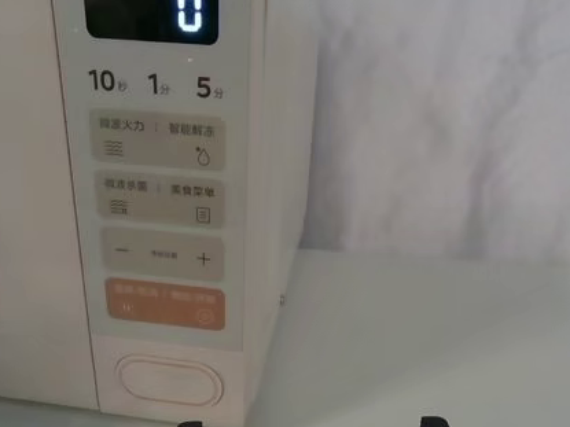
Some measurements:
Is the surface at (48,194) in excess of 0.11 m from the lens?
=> Yes
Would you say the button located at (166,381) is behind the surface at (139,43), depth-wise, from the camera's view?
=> Yes
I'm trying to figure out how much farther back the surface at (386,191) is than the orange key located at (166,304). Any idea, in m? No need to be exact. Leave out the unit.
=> 0.33
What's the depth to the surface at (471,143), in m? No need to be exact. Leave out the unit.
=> 0.57
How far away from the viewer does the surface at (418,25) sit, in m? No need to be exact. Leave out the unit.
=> 0.54
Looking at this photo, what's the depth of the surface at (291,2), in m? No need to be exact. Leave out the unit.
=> 0.29
